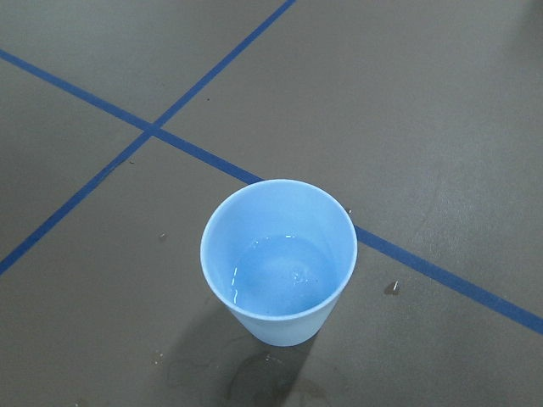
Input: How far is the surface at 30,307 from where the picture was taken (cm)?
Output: 26.9 centimeters
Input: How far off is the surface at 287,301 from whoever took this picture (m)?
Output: 0.248 meters
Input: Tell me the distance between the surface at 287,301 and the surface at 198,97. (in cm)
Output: 22.2 centimeters
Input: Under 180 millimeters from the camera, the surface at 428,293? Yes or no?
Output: no
